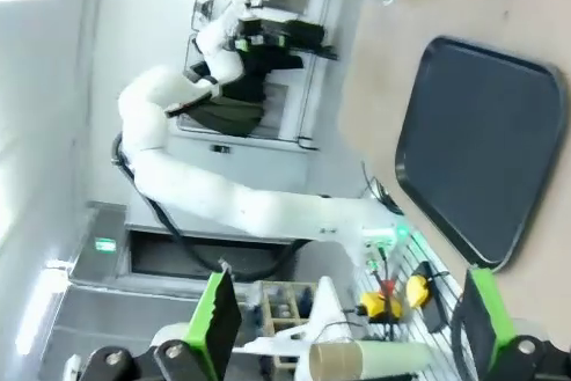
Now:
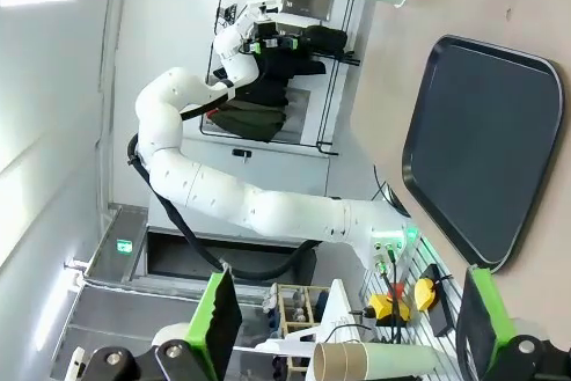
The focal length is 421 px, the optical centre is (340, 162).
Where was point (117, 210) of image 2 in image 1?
[97, 208]
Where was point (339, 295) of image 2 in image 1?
[329, 293]
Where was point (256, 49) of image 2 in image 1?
[242, 46]
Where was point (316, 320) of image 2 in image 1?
[302, 316]
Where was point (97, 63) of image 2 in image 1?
[75, 60]
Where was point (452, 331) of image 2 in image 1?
[446, 328]
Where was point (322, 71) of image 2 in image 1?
[300, 65]
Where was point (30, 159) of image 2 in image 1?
[10, 158]
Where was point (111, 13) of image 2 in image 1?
[89, 9]
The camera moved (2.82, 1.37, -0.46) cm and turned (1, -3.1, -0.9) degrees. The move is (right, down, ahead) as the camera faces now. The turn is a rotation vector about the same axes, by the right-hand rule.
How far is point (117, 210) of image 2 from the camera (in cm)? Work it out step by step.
In image 1: (97, 208)
Lens distortion: too large to triangulate
Depth by eye ~ 430.2 cm
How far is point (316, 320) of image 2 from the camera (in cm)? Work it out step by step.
In image 1: (302, 316)
Lens distortion: too large to triangulate
Depth by eye ~ 351.7 cm
